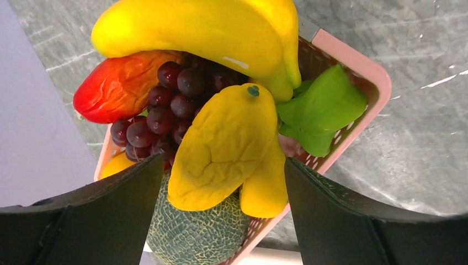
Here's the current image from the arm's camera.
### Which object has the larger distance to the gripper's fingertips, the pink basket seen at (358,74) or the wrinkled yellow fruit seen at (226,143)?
pink basket

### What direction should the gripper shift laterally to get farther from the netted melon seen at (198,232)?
right

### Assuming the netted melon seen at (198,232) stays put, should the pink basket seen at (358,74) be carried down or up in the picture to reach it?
down

